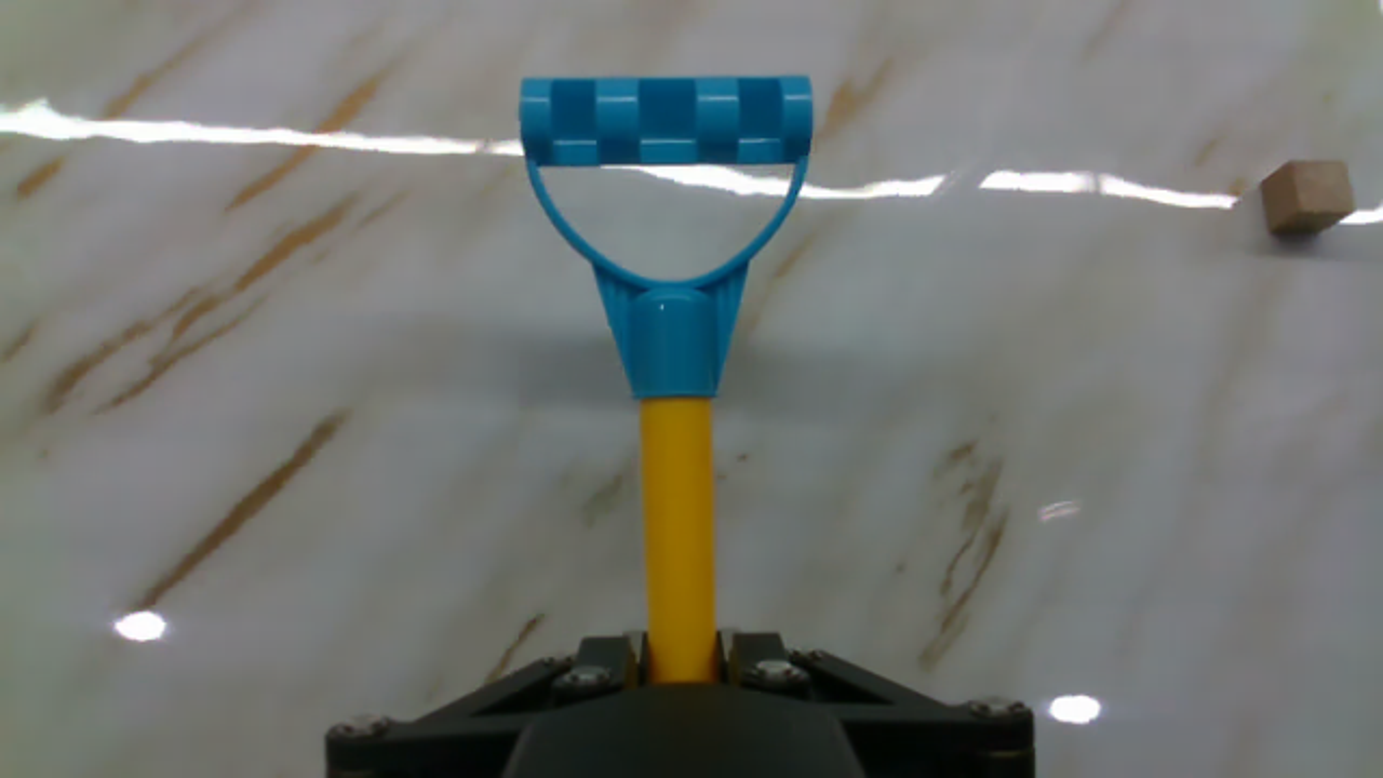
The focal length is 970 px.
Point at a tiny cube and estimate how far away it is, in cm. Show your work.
Position in the image: (1304, 195)
Edge pixels: (1301, 161), (1313, 234)
Size in the image = sqrt((1313 - 1301)^2 + (234 - 161)^2) = 74 px
Physical size ≈ 2.7 cm
Depth = focal length * physical size / size in the image = 970 * 2.7 / 74 = 35.4 cm
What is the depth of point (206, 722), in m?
0.29
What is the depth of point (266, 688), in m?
0.29
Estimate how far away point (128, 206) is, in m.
0.33
